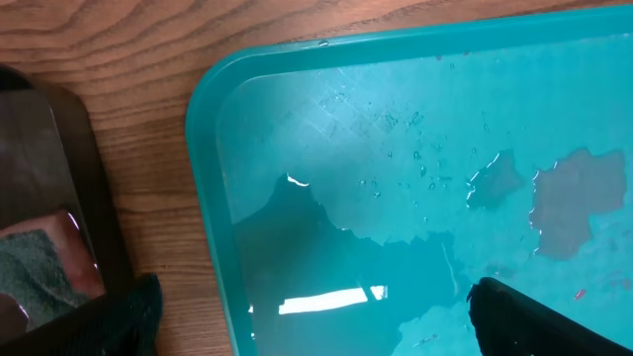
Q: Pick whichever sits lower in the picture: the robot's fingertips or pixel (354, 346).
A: pixel (354, 346)
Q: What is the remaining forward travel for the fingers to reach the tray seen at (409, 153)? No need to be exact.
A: 136 millimetres
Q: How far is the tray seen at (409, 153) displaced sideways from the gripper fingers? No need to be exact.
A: right by 64 millimetres
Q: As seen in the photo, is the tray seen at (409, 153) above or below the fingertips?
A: above
